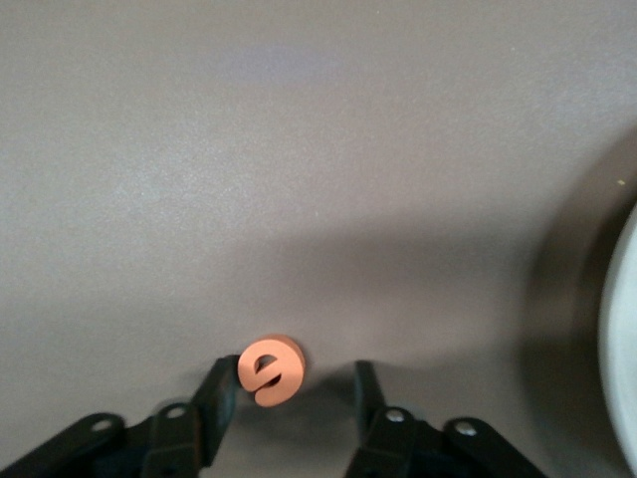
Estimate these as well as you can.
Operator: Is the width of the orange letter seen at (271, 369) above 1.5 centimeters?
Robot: yep
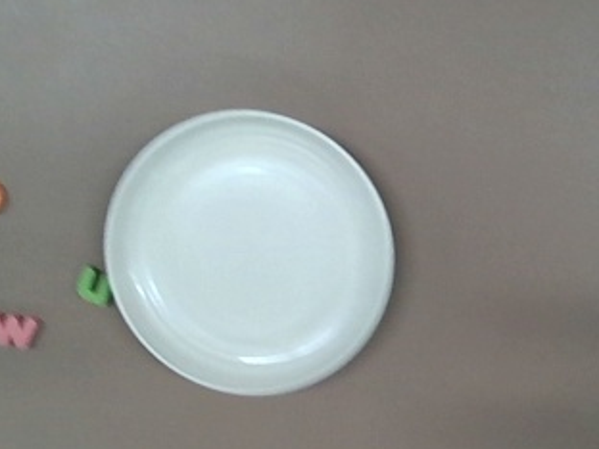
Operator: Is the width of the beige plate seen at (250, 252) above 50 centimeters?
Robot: nope
